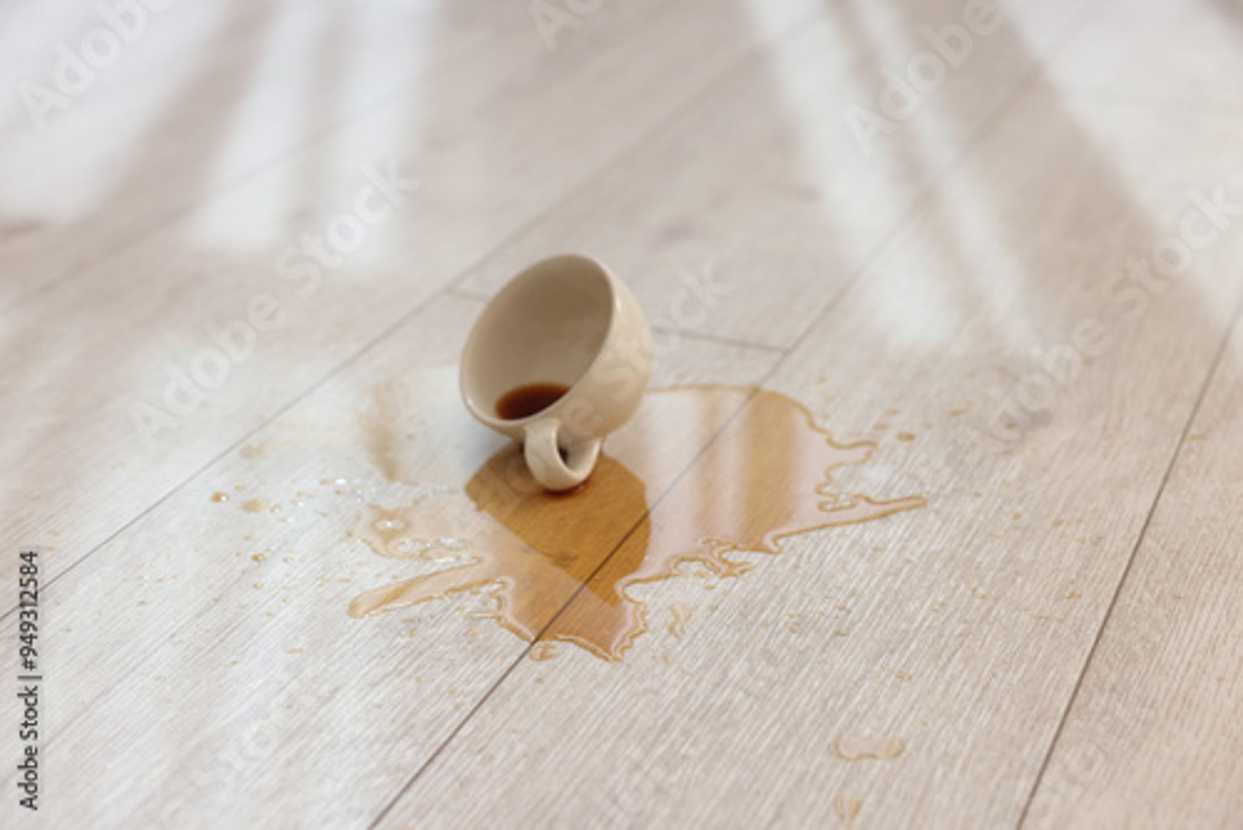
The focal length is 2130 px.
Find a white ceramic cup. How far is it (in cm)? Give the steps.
Location: (565, 354)
Edges: (548, 488), (570, 254)
Span in the image = √((570 - 548)² + (488 - 254)²) = 235 px
Real span ≈ 10.9 cm
Distance from the camera = focal length × real span / span in the image = 2130 × 10.9 / 235 = 98.8 cm
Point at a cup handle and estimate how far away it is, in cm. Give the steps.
Location: (553, 456)
Edges: (525, 436), (587, 475)
Span in the image = √((587 - 525)² + (475 - 436)²) = 73 px
Real span ≈ 3.3 cm
Distance from the camera = focal length × real span / span in the image = 2130 × 3.3 / 73 = 96.3 cm
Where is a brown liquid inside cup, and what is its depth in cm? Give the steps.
Location: (530, 398)
Edges: (498, 411), (568, 386)
Span in the image = √((568 - 498)² + (411 - 386)²) = 74 px
Real span ≈ 3.4 cm
Distance from the camera = focal length × real span / span in the image = 2130 × 3.4 / 74 = 97.9 cm
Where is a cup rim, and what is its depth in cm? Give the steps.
Location: (490, 306)
Edges: (473, 413), (600, 262)
Span in the image = √((600 - 473)² + (413 - 262)²) = 197 px
Real span ≈ 9.0 cm
Distance from the camera = focal length × real span / span in the image = 2130 × 9.0 / 197 = 97.3 cm
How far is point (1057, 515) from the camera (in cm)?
93.7
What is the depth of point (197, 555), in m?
0.93
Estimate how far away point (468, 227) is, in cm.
121.4
